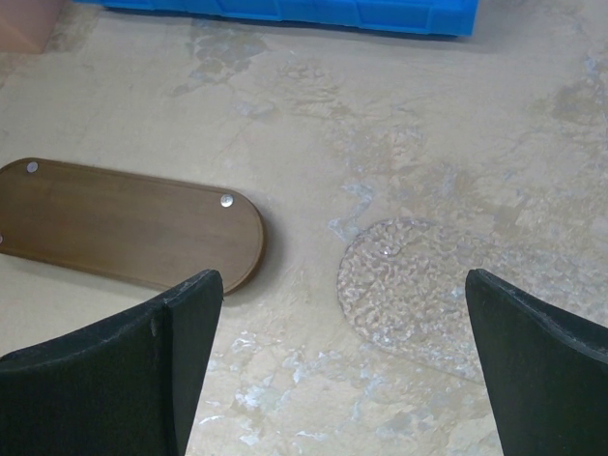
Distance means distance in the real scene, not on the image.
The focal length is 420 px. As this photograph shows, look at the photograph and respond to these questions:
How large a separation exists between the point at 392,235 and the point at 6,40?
0.51m

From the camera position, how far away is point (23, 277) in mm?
447

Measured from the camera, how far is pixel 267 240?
397 millimetres

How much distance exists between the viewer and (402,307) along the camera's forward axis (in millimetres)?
349

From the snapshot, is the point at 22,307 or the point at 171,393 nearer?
the point at 171,393

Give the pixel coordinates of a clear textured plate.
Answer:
(413, 286)

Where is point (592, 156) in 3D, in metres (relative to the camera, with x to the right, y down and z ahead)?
(0.256, -0.064, 0.348)

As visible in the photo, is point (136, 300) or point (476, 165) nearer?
point (476, 165)

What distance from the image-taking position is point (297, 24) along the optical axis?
466 mm

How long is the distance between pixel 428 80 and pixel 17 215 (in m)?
0.42

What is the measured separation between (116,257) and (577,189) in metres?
0.42

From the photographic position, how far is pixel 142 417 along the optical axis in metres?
0.10

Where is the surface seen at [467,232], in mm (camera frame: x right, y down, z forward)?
(143, 4, 354)

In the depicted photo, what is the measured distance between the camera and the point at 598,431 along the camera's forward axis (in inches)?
2.61

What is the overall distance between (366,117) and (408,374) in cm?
24.3

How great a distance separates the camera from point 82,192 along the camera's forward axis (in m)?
0.43

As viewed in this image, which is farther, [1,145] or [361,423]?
[1,145]

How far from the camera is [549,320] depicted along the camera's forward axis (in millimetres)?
90
